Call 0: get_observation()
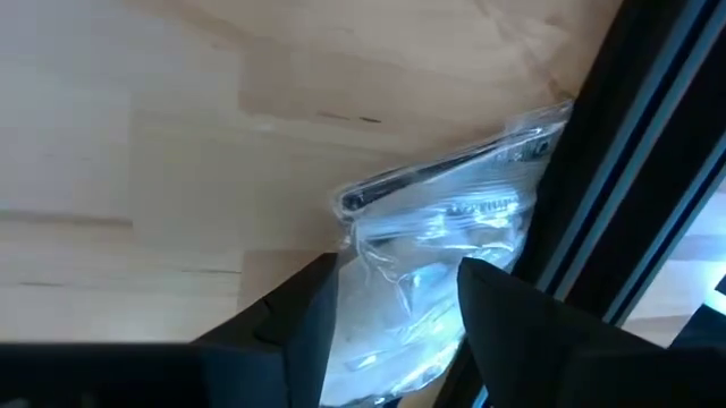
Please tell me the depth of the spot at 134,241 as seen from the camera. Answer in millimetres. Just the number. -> 104
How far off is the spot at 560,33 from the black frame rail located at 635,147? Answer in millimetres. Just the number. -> 47
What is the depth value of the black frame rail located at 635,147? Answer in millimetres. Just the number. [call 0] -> 125
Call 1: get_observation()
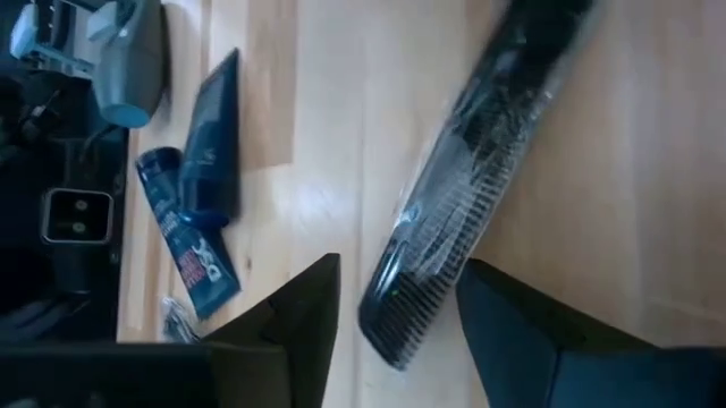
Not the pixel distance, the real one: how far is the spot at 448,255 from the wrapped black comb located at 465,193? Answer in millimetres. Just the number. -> 19
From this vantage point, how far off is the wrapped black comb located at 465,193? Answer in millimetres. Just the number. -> 104
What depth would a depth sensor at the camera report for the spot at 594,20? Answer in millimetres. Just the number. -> 97
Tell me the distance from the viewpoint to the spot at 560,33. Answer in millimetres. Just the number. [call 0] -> 116
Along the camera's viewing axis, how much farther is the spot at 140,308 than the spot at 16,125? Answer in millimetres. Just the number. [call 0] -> 31
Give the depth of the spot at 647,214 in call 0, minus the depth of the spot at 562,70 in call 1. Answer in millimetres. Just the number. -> 55
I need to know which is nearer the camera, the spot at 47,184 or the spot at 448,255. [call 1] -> spot at 448,255
